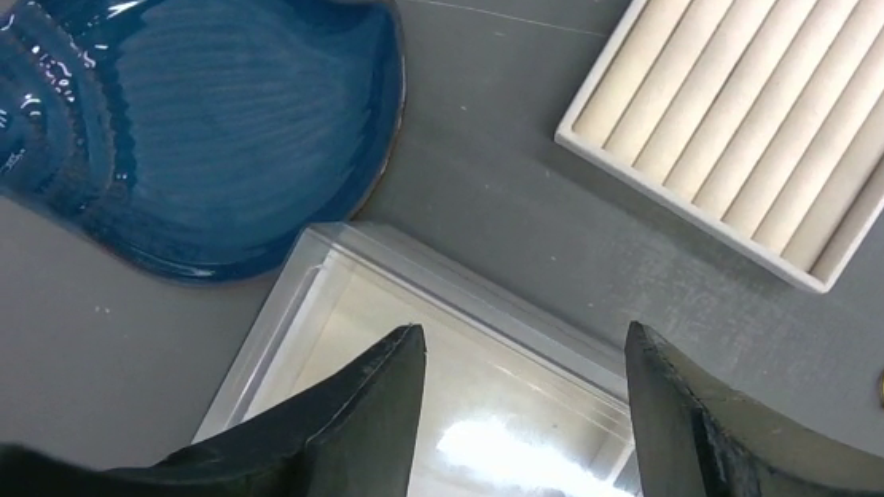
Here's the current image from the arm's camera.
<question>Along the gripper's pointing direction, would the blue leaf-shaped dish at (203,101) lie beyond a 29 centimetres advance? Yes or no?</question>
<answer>No.</answer>
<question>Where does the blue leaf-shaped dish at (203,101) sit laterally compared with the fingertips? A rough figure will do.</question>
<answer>Left by 15 centimetres.</answer>
